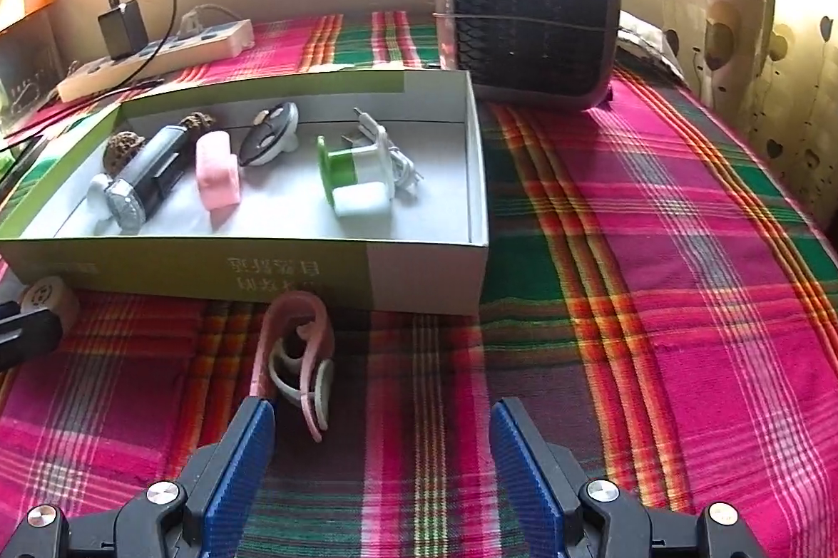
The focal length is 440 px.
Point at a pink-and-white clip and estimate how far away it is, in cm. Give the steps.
Pixel: (295, 309)
Opposite edges: (254, 360), (333, 369)
Span in the image = sqrt((333 - 254)**2 + (369 - 360)**2) = 80 px
Real span ~ 2.6 cm
Depth = focal length * real span / span in the image = 440 * 2.6 / 80 = 14.3 cm
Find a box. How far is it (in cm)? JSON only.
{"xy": [414, 258], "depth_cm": 13.6}
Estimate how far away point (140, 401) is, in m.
0.14
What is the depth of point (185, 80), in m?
0.36
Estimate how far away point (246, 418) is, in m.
0.10
